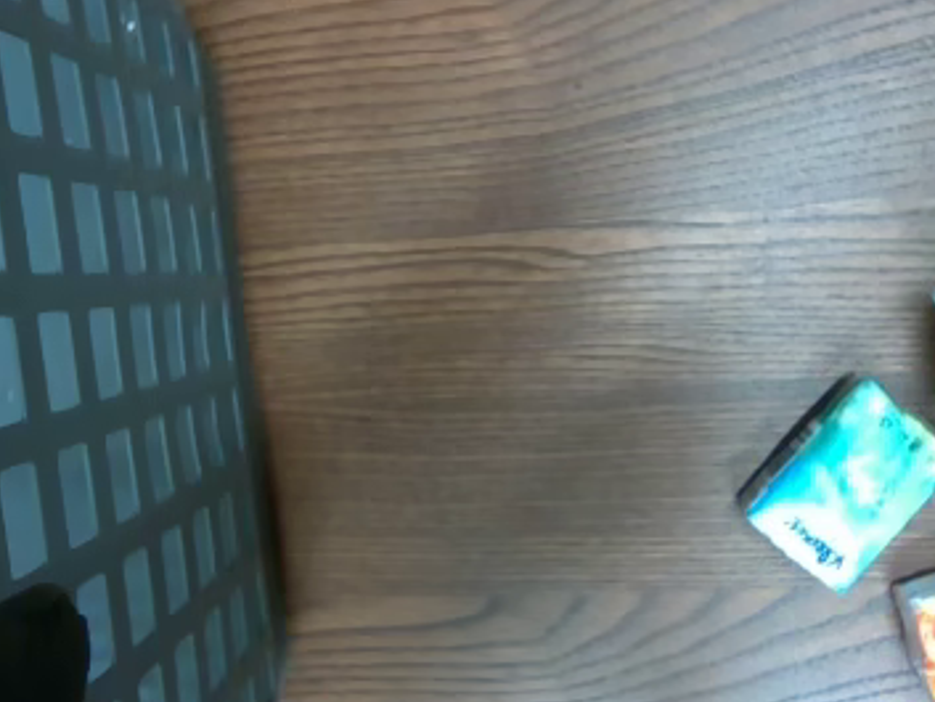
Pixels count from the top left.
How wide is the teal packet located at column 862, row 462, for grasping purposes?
Just about 71mm.
